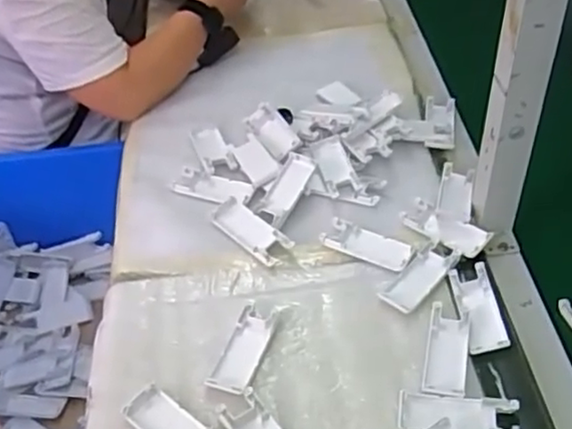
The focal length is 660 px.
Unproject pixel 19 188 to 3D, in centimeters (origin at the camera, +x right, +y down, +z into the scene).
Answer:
(-39.7, -3.7, 101.8)

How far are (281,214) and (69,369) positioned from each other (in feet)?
1.366

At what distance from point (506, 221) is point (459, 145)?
160mm

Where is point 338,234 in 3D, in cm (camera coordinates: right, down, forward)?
(6.0, 2.3, 74.4)

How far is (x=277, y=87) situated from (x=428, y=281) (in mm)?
394

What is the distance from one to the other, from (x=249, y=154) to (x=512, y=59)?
356 millimetres

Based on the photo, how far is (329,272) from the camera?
0.717 meters

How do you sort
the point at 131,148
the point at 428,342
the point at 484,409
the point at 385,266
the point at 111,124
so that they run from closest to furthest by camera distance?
the point at 484,409 → the point at 428,342 → the point at 385,266 → the point at 131,148 → the point at 111,124

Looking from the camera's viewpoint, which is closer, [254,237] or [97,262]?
[254,237]

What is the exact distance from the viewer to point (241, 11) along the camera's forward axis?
1089mm

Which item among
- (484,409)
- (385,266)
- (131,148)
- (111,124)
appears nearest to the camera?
(484,409)

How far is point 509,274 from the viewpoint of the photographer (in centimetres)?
70.8

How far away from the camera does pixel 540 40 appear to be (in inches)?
22.71

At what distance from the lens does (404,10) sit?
44.34 inches

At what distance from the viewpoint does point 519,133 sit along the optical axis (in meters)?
0.649

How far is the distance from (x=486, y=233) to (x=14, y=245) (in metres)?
0.734

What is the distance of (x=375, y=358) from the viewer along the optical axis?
62.7cm

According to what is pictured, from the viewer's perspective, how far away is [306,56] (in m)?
1.010

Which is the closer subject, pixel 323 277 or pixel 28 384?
pixel 323 277

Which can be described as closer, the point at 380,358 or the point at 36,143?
the point at 380,358

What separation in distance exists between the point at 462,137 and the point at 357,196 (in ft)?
0.601

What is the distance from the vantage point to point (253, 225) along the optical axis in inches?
29.62

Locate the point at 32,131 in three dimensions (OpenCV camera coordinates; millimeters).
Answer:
(-385, -125, 1042)
